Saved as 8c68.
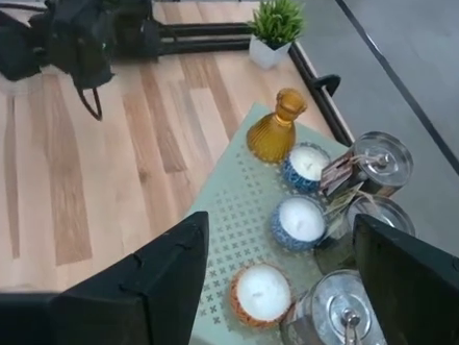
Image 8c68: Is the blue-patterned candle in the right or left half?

right

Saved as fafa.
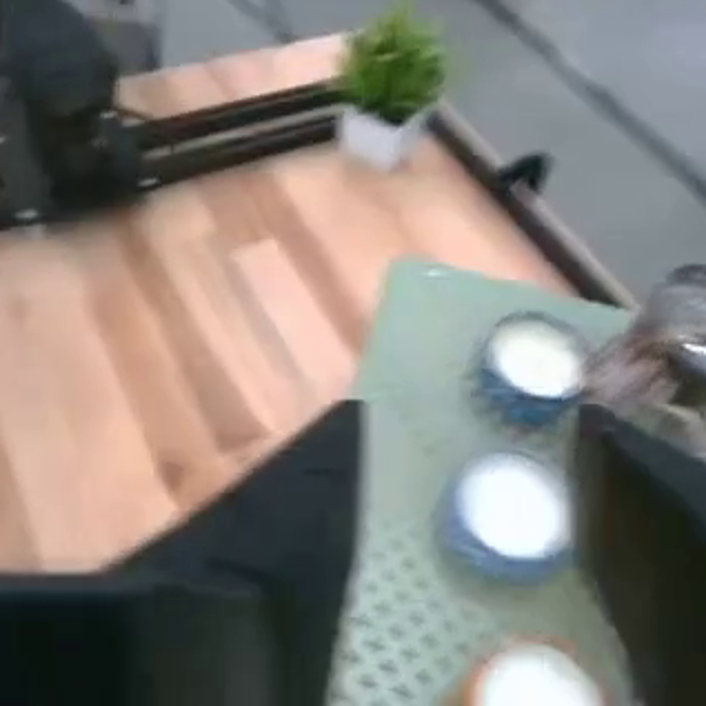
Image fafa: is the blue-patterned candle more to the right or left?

right

